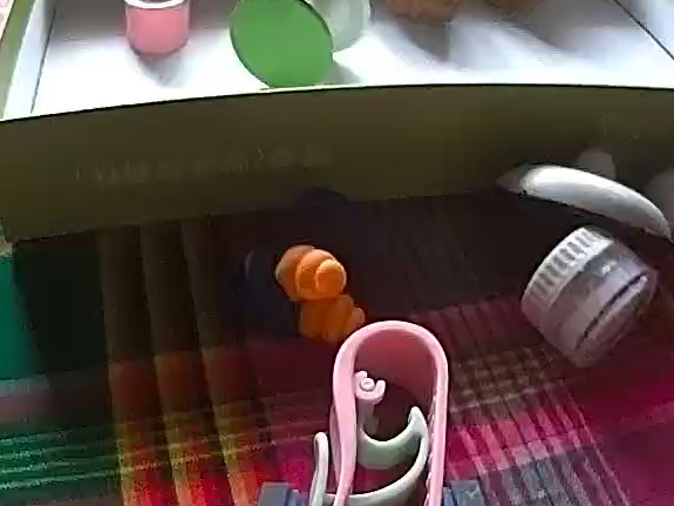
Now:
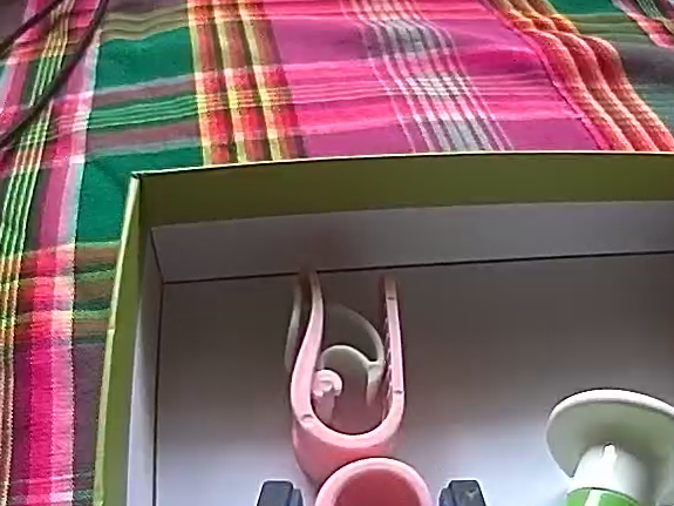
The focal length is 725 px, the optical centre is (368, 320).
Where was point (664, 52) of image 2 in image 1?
out of view
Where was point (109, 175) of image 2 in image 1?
out of view
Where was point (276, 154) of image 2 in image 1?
out of view
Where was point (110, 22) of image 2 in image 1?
out of view
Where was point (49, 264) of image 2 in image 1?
out of view
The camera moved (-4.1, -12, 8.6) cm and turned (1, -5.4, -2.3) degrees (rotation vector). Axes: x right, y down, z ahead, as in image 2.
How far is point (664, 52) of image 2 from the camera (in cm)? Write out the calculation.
In image 1: out of view, so can't triangulate
Depth ≈ 26.4 cm
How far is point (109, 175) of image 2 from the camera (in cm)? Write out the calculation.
In image 1: out of view, so can't triangulate
Depth ≈ 19.8 cm
